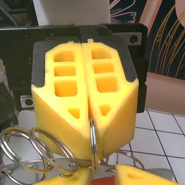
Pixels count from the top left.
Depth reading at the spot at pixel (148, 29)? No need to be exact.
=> 65 centimetres.
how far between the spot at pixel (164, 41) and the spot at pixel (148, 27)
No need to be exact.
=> 7 centimetres.
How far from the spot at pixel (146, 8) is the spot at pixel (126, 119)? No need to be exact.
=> 60 centimetres.
